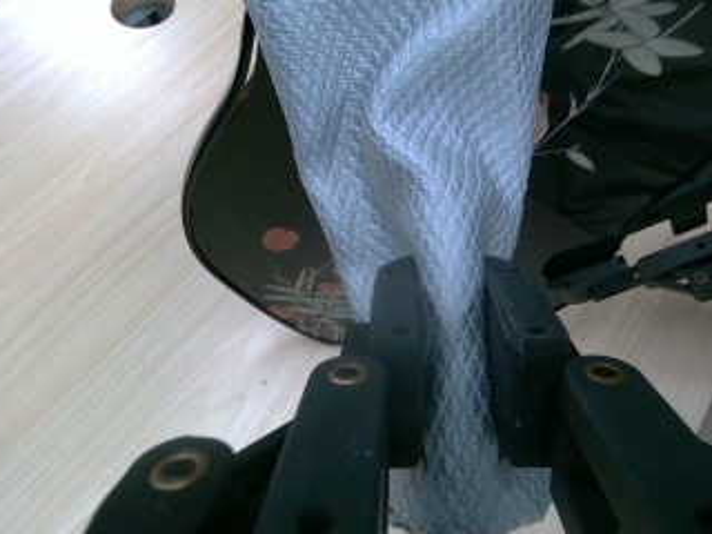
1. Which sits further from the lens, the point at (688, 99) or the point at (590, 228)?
The point at (590, 228).
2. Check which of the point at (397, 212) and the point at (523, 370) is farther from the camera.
The point at (397, 212).
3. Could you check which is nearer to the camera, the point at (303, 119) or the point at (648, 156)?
The point at (303, 119).
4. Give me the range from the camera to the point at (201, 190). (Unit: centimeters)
Approximately 17.5 cm.
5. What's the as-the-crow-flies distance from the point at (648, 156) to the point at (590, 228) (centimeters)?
Approximately 5.2 cm.
